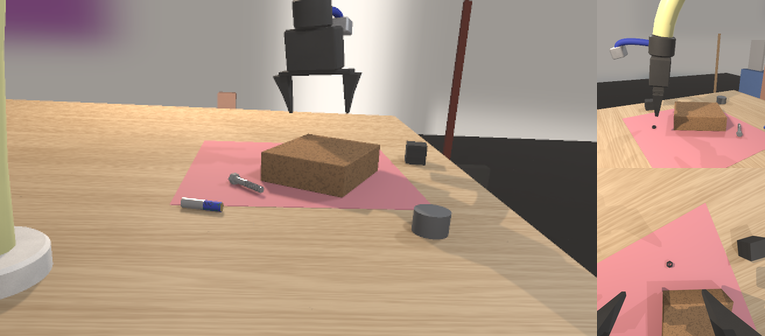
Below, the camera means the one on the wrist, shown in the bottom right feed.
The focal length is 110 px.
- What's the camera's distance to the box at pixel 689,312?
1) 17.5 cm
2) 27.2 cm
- 1)
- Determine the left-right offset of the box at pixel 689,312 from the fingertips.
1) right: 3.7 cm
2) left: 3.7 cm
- 1)
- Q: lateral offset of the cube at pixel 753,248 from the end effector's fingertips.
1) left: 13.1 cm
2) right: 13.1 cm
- 2)
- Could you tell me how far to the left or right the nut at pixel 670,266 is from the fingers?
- Right: 0.7 cm.
